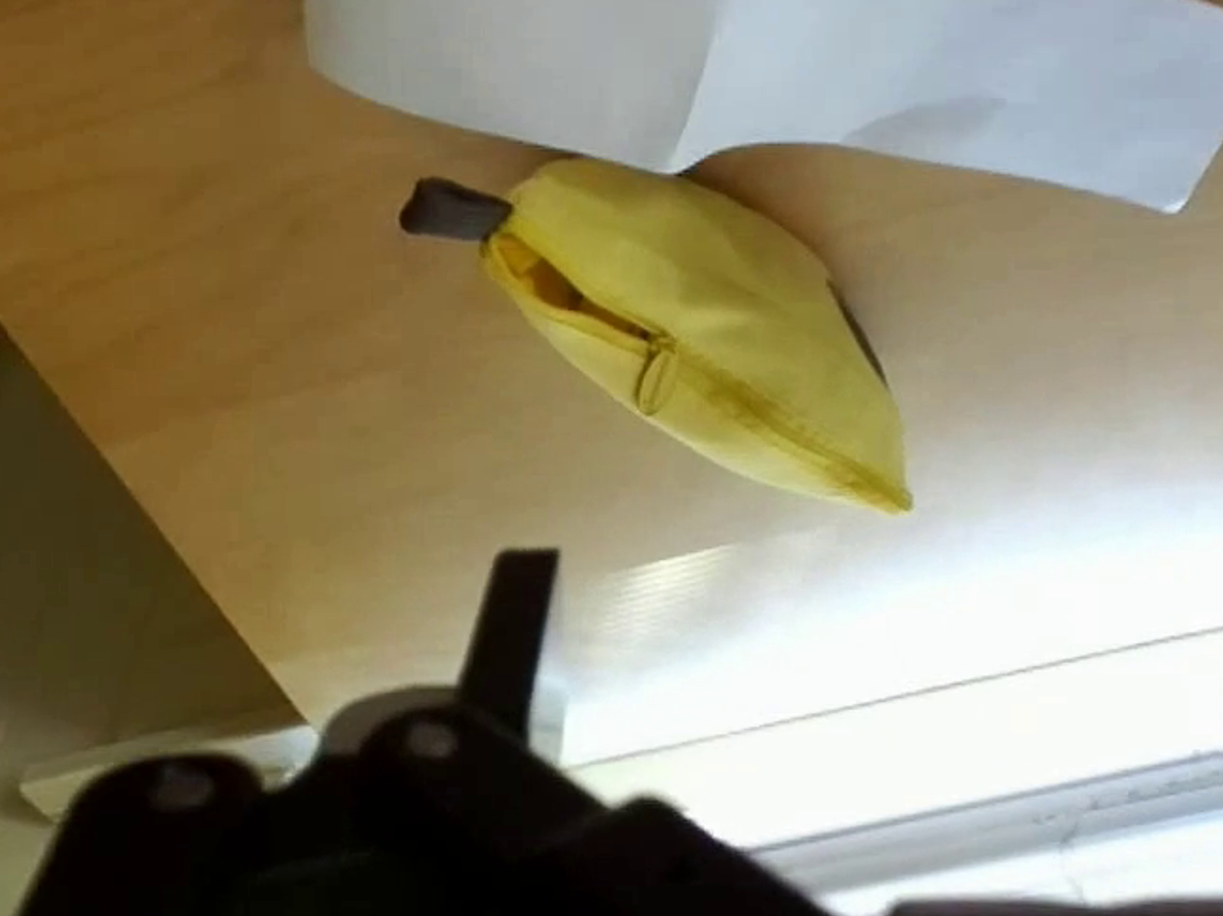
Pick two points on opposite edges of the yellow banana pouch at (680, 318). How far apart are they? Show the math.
Physical span ~ 8.1 cm
Endpoints: (624, 408), (749, 209)
Span in pixels = sqrt((749 - 624)**2 + (408 - 209)**2) = 235 px
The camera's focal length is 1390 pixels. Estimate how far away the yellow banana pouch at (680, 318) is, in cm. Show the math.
Distance from the camera = focal length * physical span / span in pixels = 1390 * 8.1 / 235 = 47.9 cm
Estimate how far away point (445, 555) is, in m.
0.61
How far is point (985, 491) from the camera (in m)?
0.60
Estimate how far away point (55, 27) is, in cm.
43.5
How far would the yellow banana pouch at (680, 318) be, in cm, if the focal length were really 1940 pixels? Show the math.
Distance from the camera = focal length * physical span / span in pixels = 1940 * 8.1 / 235 = 66.9 cm
